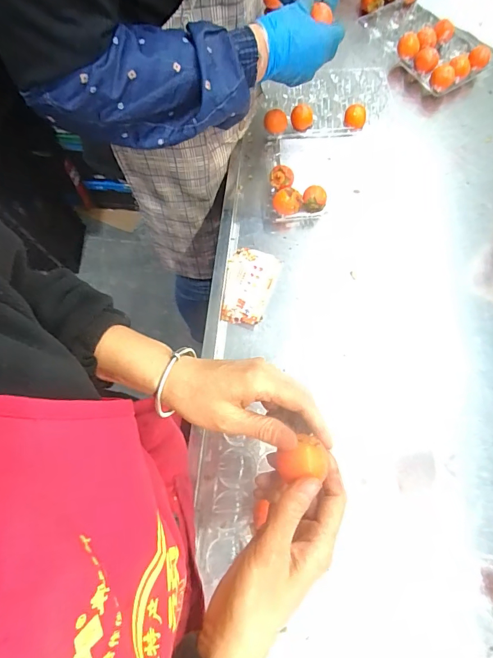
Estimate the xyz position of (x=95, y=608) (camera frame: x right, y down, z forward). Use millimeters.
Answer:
(-69, 129, 192)

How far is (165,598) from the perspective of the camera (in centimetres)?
24.9

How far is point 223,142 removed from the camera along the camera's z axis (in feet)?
1.865

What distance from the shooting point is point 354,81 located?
0.667 metres

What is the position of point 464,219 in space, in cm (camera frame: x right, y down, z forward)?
(36.3, -18.2, 60.6)

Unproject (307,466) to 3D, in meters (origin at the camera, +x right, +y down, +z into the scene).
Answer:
(0.050, 0.110, 0.317)

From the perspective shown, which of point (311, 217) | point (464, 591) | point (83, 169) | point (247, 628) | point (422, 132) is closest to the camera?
point (247, 628)

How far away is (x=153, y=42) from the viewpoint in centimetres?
38.7

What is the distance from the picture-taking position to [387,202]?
0.624 meters

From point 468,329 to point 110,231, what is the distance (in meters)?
1.410

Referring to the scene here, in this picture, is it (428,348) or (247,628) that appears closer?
(247,628)

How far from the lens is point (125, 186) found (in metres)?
1.431

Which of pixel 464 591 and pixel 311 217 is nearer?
pixel 464 591

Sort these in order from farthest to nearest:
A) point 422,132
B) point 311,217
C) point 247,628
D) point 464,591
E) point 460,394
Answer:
point 422,132
point 311,217
point 460,394
point 464,591
point 247,628

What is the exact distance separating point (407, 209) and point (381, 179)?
0.229ft

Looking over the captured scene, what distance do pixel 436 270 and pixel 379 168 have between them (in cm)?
21.0

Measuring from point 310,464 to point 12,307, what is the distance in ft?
0.783

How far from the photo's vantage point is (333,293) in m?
0.574

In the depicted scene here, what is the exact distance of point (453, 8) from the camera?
0.714m

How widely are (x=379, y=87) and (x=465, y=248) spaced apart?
13.35 inches

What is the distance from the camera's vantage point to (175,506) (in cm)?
41.0

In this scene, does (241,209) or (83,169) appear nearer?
(241,209)

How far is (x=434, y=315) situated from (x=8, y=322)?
1.727 feet
